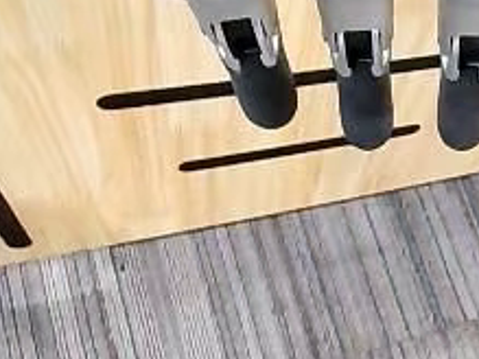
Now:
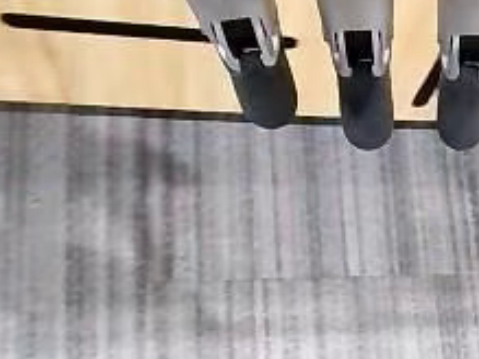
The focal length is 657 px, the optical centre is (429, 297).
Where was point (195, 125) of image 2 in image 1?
[300, 216]
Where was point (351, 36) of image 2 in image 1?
on the gripper
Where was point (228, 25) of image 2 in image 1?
on the gripper
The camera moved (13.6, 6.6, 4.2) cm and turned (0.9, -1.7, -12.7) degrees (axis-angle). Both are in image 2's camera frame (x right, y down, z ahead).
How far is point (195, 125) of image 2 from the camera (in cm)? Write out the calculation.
In image 1: (300, 216)
Lens distortion: small
Corrected for the turn = (300, 216) rotated by (-0.9, 1.7, 12.7) degrees = (340, 203)
Disparity in x = 340 − 195 = 145 px
Pixels from centre = 340 − 429 = -89 px
Depth = (focal length × move right − pixels from centre × move ahead) ÷ disparity = (657 × 13.6 − (-89) × 4.2) ÷ 145 = (8935.2 − (-373.8)) ÷ 145 = 9309 ÷ 145 = 64.2 cm
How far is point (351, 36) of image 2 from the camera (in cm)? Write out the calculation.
In image 1: it moves with the camera, so can't triangulate
Depth by eye ≈ 15.9 cm
